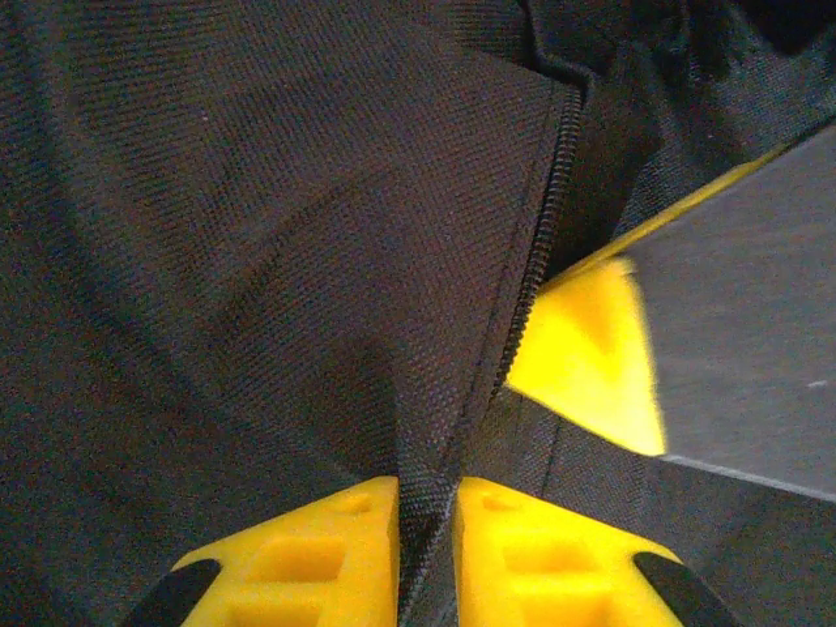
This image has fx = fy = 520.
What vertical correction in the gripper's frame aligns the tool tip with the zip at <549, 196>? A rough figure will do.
Up 48 mm
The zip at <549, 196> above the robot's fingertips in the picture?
Yes
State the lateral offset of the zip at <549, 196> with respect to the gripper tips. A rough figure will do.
Right 24 mm
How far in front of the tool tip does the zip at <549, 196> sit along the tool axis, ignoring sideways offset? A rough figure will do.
33 mm
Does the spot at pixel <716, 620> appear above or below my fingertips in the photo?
Below
